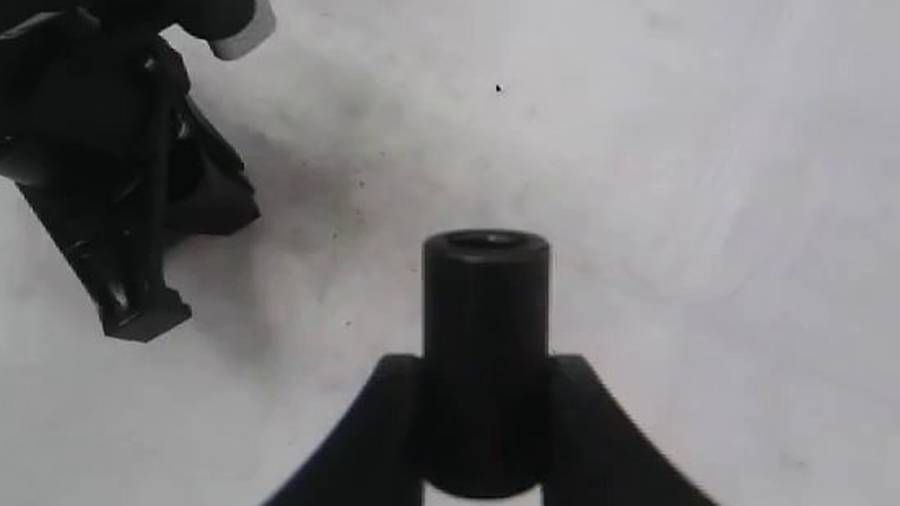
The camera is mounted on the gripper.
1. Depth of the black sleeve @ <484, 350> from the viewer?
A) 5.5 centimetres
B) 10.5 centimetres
B
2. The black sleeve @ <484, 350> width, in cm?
1.7 centimetres
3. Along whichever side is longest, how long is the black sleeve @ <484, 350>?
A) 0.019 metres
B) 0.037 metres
B
